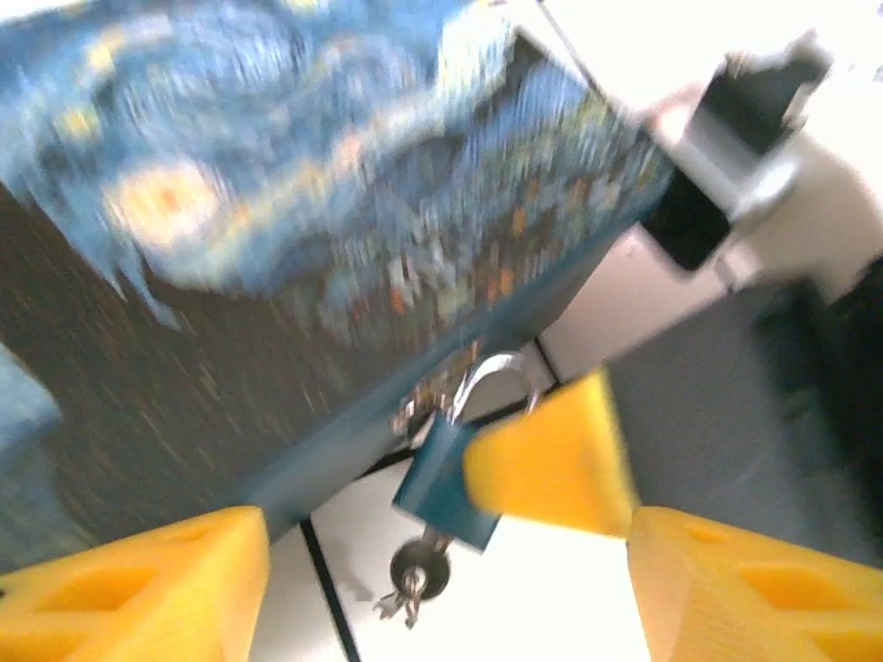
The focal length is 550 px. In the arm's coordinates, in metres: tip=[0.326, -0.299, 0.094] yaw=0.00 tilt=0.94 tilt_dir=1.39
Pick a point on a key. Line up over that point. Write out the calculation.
Key: at (415, 571)
Where the gripper would land: (401, 554)
Offset right in the image: about 0.004 m
Offset up in the image: about -0.004 m
Image right, in the arm's axes = (cos(yaw), sin(yaw)) = (cos(0.00), sin(0.00)) = (1.000, 0.000)
Image up, in the arm's axes = (-sin(yaw), cos(yaw)) = (0.000, 1.000)
Move = offset right * image right + offset up * image up = 0.004 * (1.000, 0.000) + (-0.004) * (0.000, 1.000) = (0.004, -0.004) m
Goal = tip + move = (0.326, -0.299) + (0.004, -0.004) = (0.330, -0.303) m
Length of the move = sqrt(0.004^2 + (-0.004)^2) = 0.006 m
Lined up already (within 0.02 m)? 0.006 < 0.02, so yes
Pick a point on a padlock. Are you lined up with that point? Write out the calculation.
Padlock: at (444, 483)
Where the gripper would land: (401, 554)
Offset right in the image: about 0.006 m
Offset up in the image: about 0.013 m
Image right, in the arm's axes = (cos(yaw), sin(yaw)) = (cos(0.00), sin(0.00)) = (1.000, 0.000)
Image up, in the arm's axes = (-sin(yaw), cos(yaw)) = (0.000, 1.000)
Move = offset right * image right + offset up * image up = 0.006 * (1.000, 0.000) + 0.013 * (0.000, 1.000) = (0.006, 0.013) m
Goal = tip + move = (0.326, -0.299) + (0.006, 0.013) = (0.332, -0.286) m
Length of the move = sqrt(0.006^2 + 0.013^2) = 0.014 m
Lined up (within 0.02 m)? 0.014 < 0.02, so yes
